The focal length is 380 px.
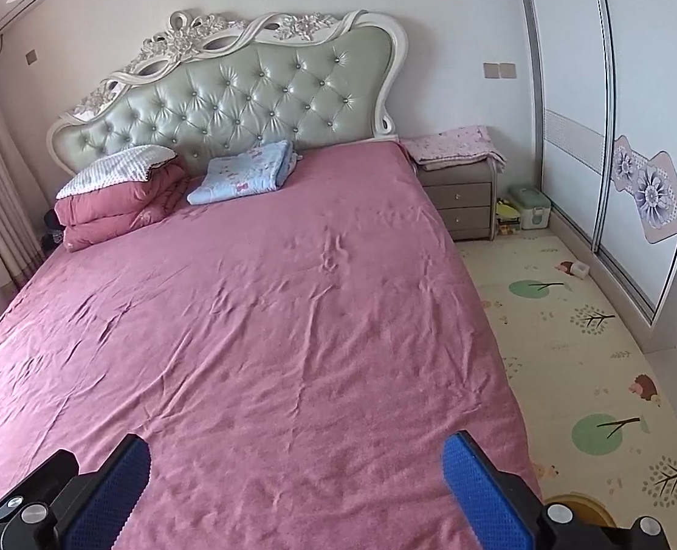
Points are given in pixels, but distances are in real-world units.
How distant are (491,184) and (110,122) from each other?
6.932ft

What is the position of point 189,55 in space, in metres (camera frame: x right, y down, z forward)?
(-0.727, -1.200, 1.616)

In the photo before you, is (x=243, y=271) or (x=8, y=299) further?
(x=8, y=299)

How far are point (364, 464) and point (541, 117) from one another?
210.7cm

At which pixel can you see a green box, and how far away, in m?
(529, 209), 1.918 m

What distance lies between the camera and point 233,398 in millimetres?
653

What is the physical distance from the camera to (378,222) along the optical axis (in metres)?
1.14

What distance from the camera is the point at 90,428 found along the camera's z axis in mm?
623

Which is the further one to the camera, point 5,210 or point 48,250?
point 48,250

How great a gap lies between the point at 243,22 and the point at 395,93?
34.00 inches

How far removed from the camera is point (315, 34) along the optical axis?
1.59 m

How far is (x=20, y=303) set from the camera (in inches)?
50.49

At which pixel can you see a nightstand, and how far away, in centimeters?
[459,200], 180.2 centimeters

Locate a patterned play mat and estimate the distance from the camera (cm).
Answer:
[589,361], 116.7 cm

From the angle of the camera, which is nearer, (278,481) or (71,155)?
(278,481)

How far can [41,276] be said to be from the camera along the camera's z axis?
1.47 meters

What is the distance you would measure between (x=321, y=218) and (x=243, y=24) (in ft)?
4.01

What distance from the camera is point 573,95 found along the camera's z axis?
4.606ft

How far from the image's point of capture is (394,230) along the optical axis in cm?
107.7

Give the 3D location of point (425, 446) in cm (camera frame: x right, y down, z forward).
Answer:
(13.8, 25.4, 51.5)
